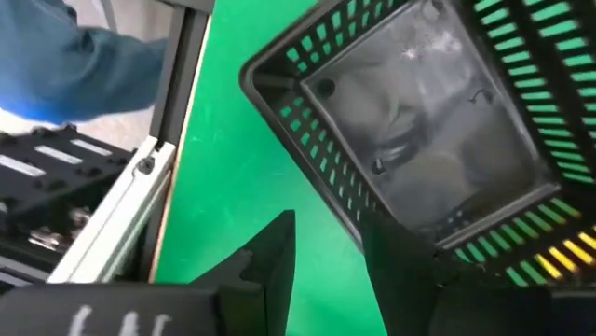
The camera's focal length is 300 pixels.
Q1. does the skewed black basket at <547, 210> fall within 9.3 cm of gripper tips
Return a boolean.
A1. False

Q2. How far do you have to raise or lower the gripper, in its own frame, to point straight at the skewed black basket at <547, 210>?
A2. Down 2.3 cm

